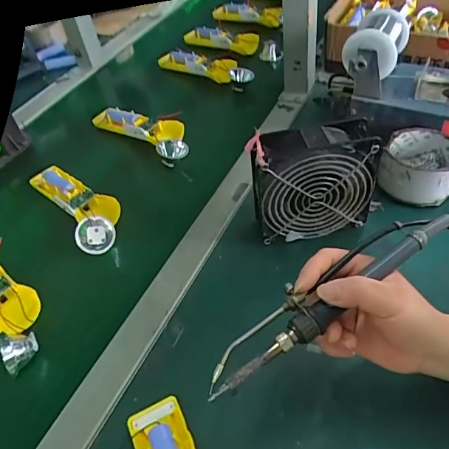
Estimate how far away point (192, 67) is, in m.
0.749
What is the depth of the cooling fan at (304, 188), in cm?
45.1
